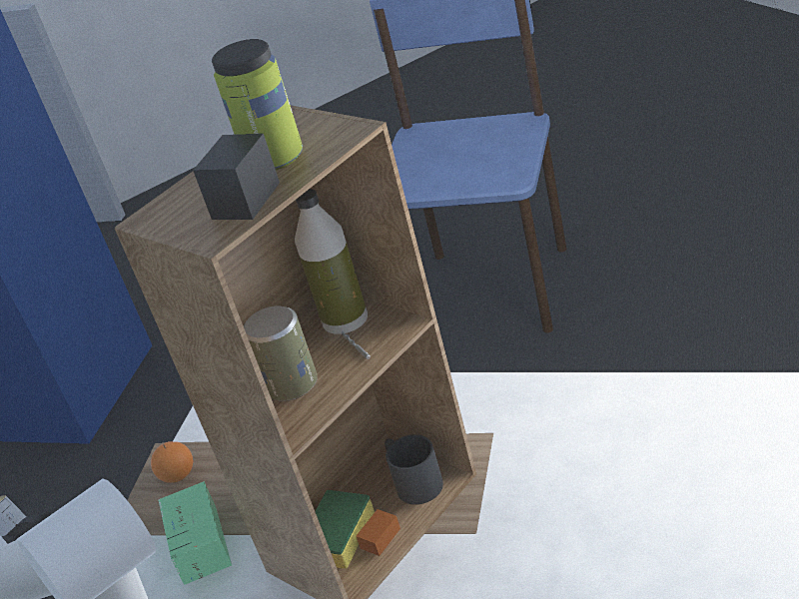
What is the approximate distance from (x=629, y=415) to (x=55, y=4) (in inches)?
111.18

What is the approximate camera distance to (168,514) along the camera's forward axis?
1763 mm

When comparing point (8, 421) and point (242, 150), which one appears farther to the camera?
point (8, 421)

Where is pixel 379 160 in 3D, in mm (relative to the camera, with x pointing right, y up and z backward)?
(-26, 179, -1450)

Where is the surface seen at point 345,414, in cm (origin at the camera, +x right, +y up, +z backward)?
(-8.5, -18.0, -176.1)

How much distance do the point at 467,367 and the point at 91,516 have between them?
2048mm

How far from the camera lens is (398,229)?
1.510 meters

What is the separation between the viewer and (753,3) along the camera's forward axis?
4.428 metres

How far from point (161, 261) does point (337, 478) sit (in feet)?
1.959

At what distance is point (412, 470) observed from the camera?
5.554ft

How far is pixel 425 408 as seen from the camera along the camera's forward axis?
173.5 cm

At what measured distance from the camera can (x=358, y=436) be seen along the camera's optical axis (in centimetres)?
180.0

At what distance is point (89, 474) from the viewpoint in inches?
119.66

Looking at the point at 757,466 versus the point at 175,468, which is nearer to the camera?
the point at 757,466

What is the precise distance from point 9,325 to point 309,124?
1.736m

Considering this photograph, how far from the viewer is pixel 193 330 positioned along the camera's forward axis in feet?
4.505

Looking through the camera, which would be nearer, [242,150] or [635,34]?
[242,150]
